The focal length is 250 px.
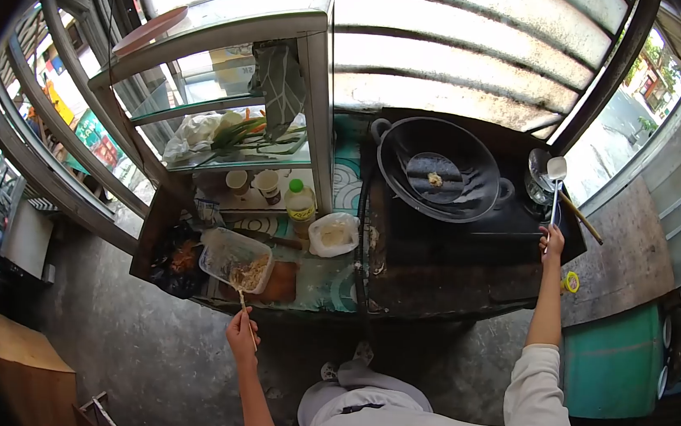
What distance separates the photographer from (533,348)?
28.4 centimetres

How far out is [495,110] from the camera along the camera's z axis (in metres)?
0.75

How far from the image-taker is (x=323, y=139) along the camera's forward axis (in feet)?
1.64

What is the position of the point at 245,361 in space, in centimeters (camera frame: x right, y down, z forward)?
(-17.0, 25.8, 36.6)

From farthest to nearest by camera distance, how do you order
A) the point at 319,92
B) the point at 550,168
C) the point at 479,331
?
the point at 479,331, the point at 550,168, the point at 319,92

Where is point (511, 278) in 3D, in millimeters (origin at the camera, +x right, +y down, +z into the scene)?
(598, 227, 722)

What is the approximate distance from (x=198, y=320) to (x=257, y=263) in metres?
1.10

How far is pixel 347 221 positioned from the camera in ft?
2.32

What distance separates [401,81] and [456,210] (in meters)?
0.43

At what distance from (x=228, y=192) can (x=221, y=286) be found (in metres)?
0.28

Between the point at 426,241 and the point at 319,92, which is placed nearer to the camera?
the point at 319,92

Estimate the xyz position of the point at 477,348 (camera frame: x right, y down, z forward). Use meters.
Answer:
(0.893, 0.886, 1.310)

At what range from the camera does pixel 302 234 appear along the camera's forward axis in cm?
70.9

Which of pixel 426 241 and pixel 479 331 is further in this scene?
pixel 479 331

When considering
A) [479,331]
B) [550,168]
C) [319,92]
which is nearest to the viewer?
[319,92]

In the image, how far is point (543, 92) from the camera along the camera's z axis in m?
0.62

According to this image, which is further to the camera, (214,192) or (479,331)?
(479,331)

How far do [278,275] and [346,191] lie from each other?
1.170ft

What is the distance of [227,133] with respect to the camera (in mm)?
605

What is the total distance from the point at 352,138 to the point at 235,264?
2.033ft

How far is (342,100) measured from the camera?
783mm

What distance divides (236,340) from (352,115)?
30.20 inches

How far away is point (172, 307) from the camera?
1.34m
